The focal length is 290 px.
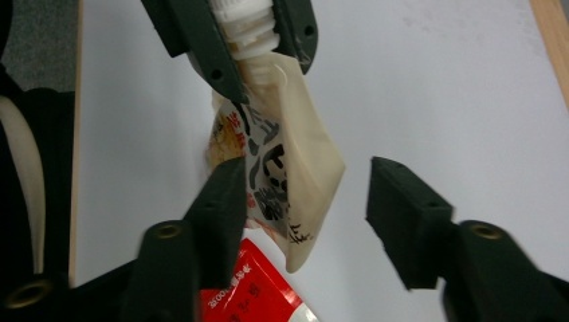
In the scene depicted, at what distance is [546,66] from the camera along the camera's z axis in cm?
34.4

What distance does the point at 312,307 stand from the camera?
0.740 feet

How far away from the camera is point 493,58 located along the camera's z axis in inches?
13.03

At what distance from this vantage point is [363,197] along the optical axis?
257mm

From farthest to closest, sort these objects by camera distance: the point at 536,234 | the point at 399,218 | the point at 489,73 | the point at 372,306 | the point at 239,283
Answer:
1. the point at 489,73
2. the point at 536,234
3. the point at 372,306
4. the point at 239,283
5. the point at 399,218

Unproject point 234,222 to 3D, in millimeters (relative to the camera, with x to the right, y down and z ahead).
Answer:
(-14, 17, 82)

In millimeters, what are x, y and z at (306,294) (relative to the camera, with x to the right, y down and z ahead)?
(18, 105, 228)

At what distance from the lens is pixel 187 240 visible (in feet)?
0.212

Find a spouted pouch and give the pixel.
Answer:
(286, 181)

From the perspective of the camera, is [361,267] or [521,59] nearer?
[361,267]

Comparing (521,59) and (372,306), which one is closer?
(372,306)

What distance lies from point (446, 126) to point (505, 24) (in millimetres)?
173

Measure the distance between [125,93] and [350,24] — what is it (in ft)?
0.749

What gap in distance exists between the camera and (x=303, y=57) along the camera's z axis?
91 mm

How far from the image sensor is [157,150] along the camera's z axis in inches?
9.19

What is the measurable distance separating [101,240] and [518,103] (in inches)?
16.76

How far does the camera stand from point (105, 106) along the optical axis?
234 mm

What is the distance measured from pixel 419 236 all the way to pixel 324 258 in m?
0.183
